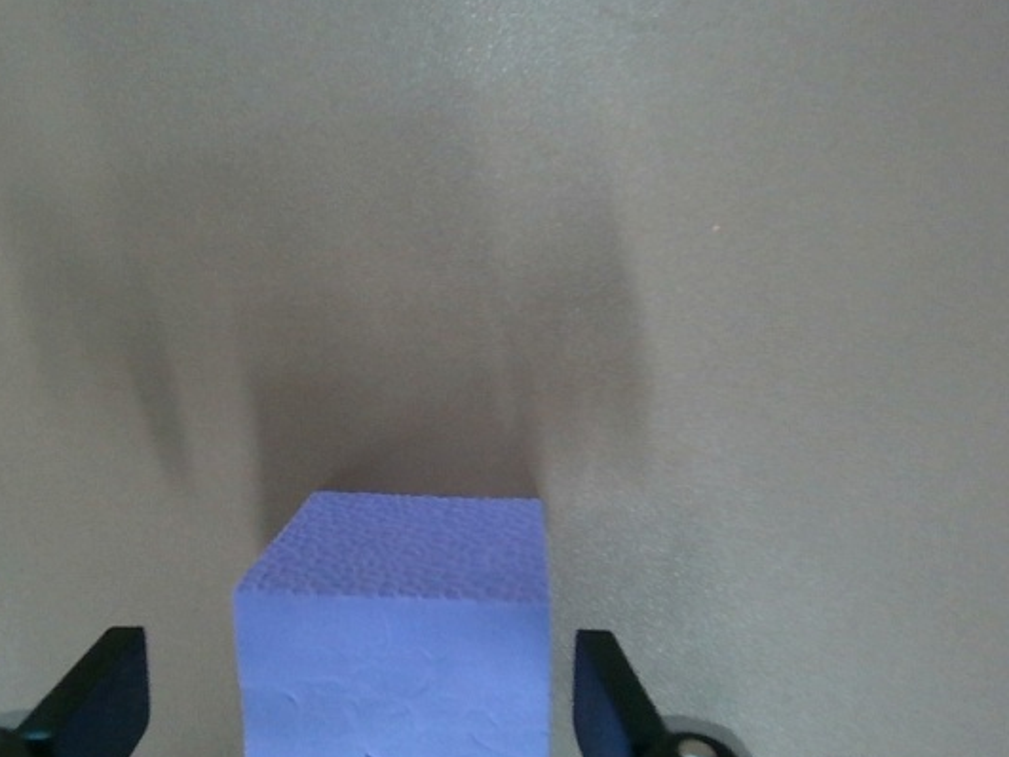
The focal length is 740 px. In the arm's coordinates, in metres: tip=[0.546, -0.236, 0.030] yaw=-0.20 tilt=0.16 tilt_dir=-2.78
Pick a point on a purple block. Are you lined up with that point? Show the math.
Purple block: at (392, 693)
Going straight down, the gripper lands at: (360, 672)
Error right in the picture ≈ 0.011 m
Error up in the picture ≈ 0.010 m, after correcting for the viewing angle (in raw pixels, the point is below the landing spot)
Picture right, in the arm's axes = (cos(yaw), sin(yaw)) = (cos(-0.20), sin(-0.20)) = (0.980, -0.199)
Picture up, in the arm's axes = (-sin(yaw), cos(yaw)) = (0.199, 0.980)
Move = error right · picture right + error up · picture up = 0.011 · (0.980, -0.199) + 0.010 · (0.199, 0.980) = (0.013, 0.008) m
Target = tip + move = (0.546, -0.236) + (0.013, 0.008) = (0.559, -0.228) m
Length of the move = √(0.013² + 0.008²) = 0.015 m
Lined up (within 0.02 m)? 0.015 < 0.02, so yes
